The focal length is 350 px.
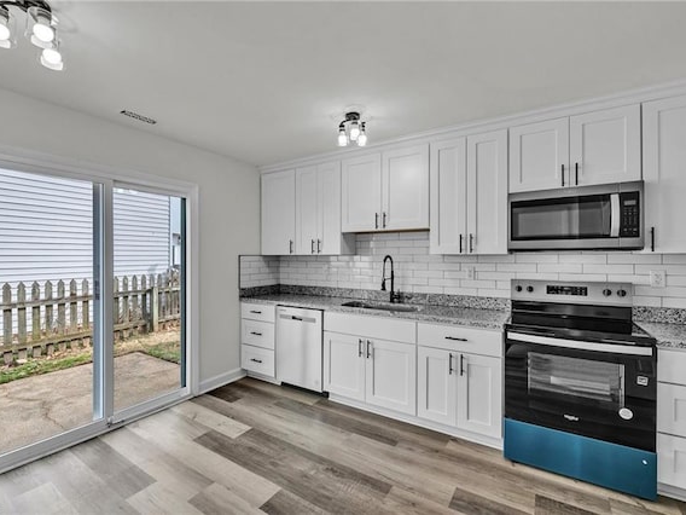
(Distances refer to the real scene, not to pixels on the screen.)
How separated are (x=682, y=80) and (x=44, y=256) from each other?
4.33 metres

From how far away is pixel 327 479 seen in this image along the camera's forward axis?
86.6 inches

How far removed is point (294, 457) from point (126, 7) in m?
2.71

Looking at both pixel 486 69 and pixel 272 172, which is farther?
pixel 272 172

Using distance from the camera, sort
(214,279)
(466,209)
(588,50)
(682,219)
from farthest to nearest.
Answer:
1. (214,279)
2. (466,209)
3. (682,219)
4. (588,50)

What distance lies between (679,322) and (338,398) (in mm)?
2683

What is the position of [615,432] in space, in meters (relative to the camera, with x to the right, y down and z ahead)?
(1.63, 1.04, 2.09)

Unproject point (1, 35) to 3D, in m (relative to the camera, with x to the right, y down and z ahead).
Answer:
(-1.42, -0.92, 1.44)

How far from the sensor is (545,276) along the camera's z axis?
2859 millimetres

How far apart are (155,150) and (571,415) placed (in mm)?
3788

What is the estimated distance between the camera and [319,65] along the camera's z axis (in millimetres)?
1974

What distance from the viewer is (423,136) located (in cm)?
306

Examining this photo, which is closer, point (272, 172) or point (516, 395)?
point (516, 395)

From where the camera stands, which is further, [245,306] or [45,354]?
[245,306]

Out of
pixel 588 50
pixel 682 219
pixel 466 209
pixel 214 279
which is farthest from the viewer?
pixel 214 279

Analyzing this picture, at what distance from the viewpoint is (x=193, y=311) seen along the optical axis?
11.2 feet

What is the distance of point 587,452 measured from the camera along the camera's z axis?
6.99 feet

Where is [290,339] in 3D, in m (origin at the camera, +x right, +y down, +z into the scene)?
(-0.54, 0.84, 3.57)

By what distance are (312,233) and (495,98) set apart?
2.14 metres

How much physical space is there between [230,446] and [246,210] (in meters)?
2.44

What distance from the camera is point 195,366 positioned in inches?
134

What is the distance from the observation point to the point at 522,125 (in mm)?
2643

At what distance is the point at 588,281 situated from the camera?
2.66 m
